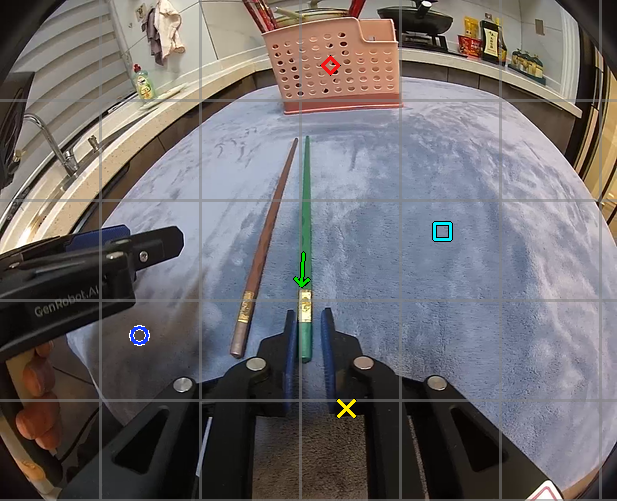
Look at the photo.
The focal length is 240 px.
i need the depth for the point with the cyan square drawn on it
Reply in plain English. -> Looks like 14 centimetres.
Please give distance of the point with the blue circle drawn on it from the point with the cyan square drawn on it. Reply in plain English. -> Estimated: 23 centimetres.
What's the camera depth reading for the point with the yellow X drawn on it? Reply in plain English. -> The depth is 6 centimetres.
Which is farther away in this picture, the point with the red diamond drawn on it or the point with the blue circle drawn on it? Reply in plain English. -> The point with the red diamond drawn on it is farther.
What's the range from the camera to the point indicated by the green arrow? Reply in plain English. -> I'd estimate 14 centimetres.
